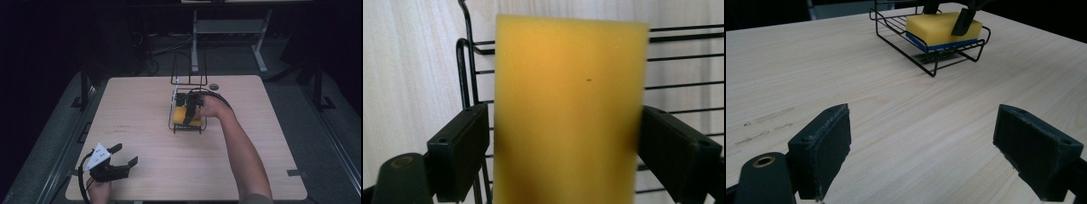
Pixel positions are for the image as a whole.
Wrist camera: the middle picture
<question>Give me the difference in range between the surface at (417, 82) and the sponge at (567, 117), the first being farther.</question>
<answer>77 mm.</answer>
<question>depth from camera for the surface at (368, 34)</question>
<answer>144 mm.</answer>
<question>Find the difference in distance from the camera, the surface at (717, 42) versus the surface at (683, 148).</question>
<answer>96 mm.</answer>
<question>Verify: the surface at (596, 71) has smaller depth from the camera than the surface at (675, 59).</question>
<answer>Yes.</answer>
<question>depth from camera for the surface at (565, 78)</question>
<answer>71 mm.</answer>
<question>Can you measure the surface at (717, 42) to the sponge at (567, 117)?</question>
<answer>171 mm.</answer>
